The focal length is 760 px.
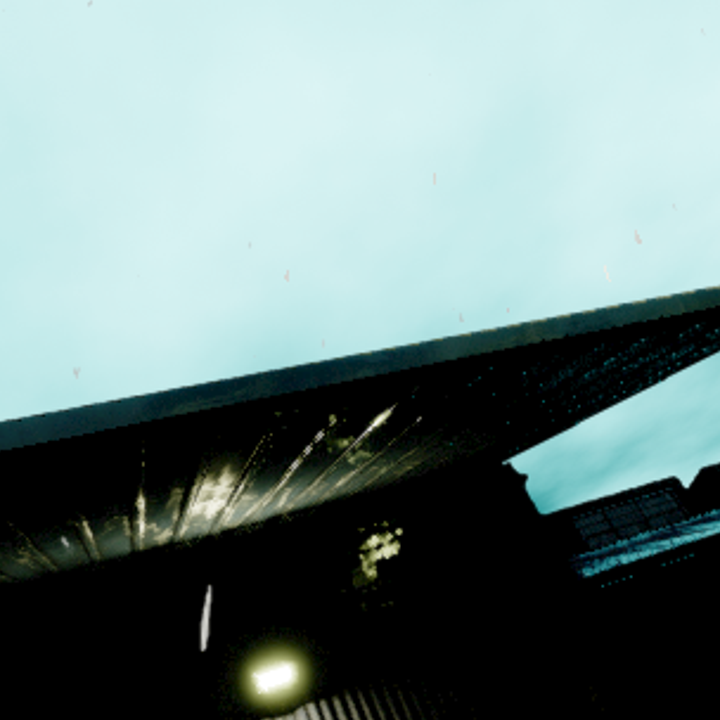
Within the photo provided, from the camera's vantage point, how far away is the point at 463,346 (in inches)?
205

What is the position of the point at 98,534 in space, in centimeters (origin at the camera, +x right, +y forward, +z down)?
(-251, 721, 168)

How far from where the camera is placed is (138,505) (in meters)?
6.42

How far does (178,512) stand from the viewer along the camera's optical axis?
7.39m

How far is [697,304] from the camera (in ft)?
19.4

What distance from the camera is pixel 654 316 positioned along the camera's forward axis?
18.9 feet

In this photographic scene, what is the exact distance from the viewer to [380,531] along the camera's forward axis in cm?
1116

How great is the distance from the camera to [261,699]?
30.2 ft

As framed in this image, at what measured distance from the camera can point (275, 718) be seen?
9.07 meters

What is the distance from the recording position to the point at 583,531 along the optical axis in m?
22.6
